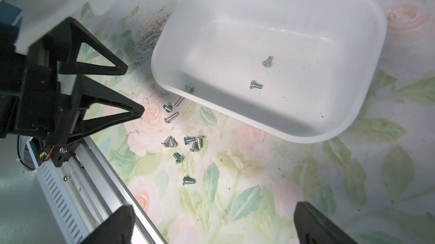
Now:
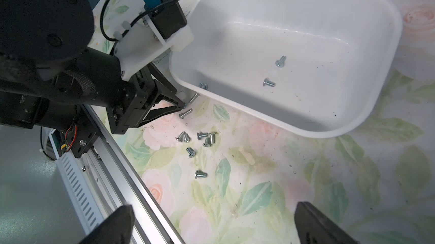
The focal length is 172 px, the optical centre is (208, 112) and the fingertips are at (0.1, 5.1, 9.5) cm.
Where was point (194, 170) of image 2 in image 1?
[182, 176]
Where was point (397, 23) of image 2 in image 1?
[381, 23]
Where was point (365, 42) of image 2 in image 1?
[351, 41]
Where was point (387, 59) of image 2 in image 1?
[373, 60]
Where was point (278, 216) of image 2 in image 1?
[267, 220]
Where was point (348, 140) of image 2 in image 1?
[335, 141]
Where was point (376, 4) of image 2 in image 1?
[360, 3]
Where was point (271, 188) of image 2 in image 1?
[260, 192]
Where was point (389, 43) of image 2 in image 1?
[374, 44]
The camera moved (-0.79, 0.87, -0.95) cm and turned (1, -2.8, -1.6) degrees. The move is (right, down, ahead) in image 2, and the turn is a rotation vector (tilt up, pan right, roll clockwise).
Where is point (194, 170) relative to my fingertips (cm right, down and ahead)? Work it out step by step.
In image 1: (182, 176)
Lens distortion: small
Without the rotation = (182, 176) rotated by (-1, 2.8, 1.6) degrees = (189, 178)
Disparity in y = 178 - 170 = 8 px, too small to triangulate
Depth ≈ 26.5 cm
Right of the camera ≈ -2.1 cm
Down from the camera ≈ 8.4 cm
From the fingertips = (right, down, depth) - fingertips = (-2.1, 8.4, 26.5) - (0.1, 5.1, 9.5) = (-2.2, 3.3, 17.0) cm
Between the fingers? no
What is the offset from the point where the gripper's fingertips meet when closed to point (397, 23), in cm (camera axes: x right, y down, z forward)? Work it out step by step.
In image 1: (381, 23)
Lens distortion: small
Without the rotation = (381, 23) rotated by (-1, 2.8, 1.6) degrees = (400, 27)
Disparity in y = 27 - 23 = 4 px, too small to triangulate
Depth ≈ 16.2 cm
Right of the camera ≈ 17.9 cm
Down from the camera ≈ -7.9 cm
From the fingertips = (right, down, depth) - fingertips = (17.9, -7.9, 16.2) - (0.1, 5.1, 9.5) = (17.8, -13.0, 6.7) cm
Between the fingers? no
